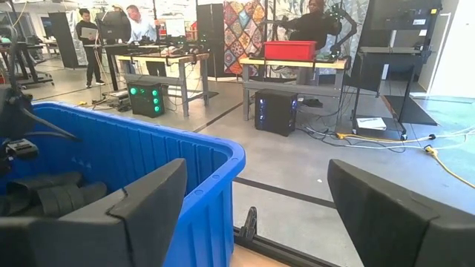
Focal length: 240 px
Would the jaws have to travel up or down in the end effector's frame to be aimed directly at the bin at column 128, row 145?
Move down.
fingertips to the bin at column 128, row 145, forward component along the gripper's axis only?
Something like 31.9 cm.
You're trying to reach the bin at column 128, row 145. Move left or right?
I'm going with left.
